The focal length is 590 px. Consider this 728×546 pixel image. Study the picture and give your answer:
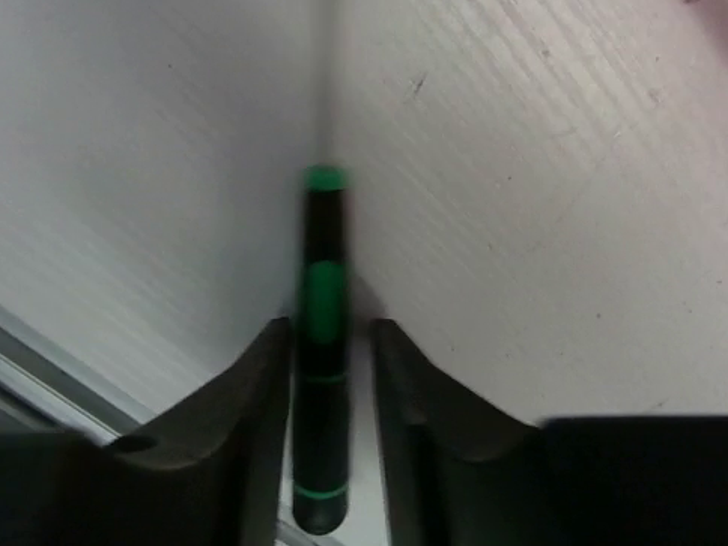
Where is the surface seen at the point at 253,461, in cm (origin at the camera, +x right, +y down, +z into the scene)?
(-1.6, 2.6, 8.4)

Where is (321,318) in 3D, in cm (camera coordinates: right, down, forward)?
(-1.0, 1.1, 14.2)

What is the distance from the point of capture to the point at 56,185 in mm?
128

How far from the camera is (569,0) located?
117 millimetres

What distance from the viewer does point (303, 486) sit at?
0.502ft

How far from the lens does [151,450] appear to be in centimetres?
7.1

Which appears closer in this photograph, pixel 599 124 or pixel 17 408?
pixel 599 124

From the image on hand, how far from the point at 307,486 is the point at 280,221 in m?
0.068

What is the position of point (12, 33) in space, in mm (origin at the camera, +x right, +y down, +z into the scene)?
(-71, -48, 113)

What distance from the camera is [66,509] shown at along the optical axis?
3.5 cm

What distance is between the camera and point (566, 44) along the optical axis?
0.396 feet

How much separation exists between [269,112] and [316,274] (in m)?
0.039

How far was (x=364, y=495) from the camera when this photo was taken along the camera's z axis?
0.580 ft

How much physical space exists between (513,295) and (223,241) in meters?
0.072

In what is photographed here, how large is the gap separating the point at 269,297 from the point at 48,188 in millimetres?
56

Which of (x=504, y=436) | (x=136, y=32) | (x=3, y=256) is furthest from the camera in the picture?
(x=3, y=256)

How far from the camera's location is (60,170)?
0.416 feet

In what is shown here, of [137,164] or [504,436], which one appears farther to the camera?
[137,164]

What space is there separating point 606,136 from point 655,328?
2.15 inches

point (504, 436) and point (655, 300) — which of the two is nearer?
point (504, 436)

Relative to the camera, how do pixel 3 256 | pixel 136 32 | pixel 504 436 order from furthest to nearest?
pixel 3 256, pixel 136 32, pixel 504 436

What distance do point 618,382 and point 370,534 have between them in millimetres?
86

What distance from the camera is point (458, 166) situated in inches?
5.18
